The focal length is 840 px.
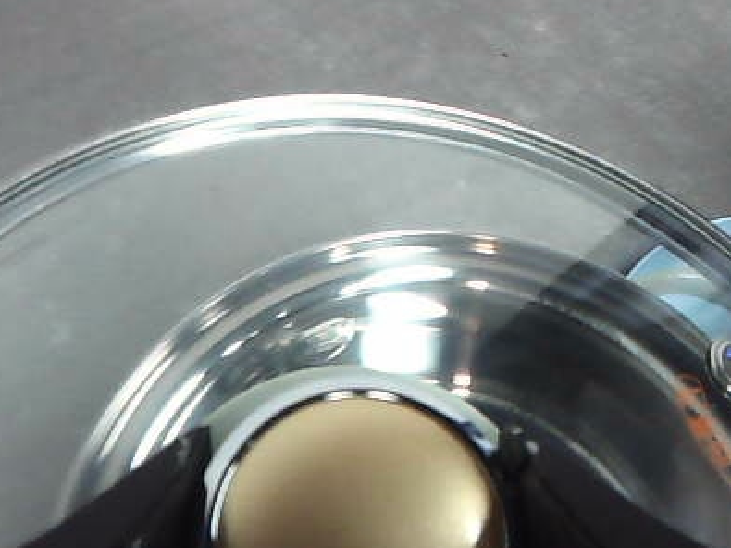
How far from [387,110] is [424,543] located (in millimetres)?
123

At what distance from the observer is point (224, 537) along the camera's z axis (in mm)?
104

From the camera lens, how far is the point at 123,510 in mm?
100

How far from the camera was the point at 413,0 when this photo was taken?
635 millimetres

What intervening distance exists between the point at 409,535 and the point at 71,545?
3.9 cm

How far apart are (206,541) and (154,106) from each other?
0.50 metres

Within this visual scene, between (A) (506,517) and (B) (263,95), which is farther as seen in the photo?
(B) (263,95)

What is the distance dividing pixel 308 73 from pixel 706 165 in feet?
0.89

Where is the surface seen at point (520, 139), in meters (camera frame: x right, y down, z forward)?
(0.037, -0.032, 0.202)

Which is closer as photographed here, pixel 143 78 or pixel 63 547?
pixel 63 547

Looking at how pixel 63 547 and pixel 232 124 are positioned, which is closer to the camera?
pixel 63 547

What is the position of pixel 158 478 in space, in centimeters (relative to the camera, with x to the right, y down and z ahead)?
(-2.7, 2.7, 10.9)

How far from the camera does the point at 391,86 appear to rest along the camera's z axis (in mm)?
581

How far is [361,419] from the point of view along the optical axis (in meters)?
0.11

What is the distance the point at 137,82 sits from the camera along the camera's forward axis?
585 millimetres

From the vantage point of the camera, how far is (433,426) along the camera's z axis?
0.364 feet

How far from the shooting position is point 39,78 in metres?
0.59

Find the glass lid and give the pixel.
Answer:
(30, 337)
